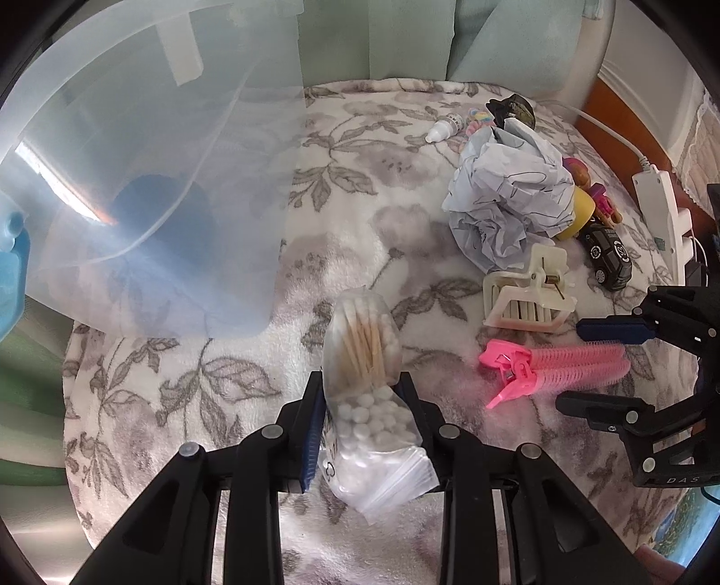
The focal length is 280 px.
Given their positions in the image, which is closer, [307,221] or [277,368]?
[277,368]

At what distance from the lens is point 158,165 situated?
5.3 centimetres

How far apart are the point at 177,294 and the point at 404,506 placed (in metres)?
0.144

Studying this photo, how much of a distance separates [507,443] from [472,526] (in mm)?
98

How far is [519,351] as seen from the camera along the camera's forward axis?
0.120m

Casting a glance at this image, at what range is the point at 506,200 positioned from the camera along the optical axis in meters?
0.105

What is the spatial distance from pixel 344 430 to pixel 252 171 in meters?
0.127

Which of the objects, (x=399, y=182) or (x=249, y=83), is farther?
(x=399, y=182)

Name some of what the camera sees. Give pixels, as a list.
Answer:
- white power strip [666, 216]

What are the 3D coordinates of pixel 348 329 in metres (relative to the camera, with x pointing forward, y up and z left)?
(0.113, -0.009, 0.004)

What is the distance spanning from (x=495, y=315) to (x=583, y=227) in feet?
0.419

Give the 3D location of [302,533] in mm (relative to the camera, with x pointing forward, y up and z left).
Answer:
(108, -118, 29)

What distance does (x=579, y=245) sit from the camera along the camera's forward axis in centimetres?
16.6

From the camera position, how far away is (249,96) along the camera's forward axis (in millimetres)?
97

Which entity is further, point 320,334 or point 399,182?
point 399,182

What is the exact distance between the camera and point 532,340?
141mm

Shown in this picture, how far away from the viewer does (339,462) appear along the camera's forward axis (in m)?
0.082

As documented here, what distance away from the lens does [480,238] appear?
0.455 ft
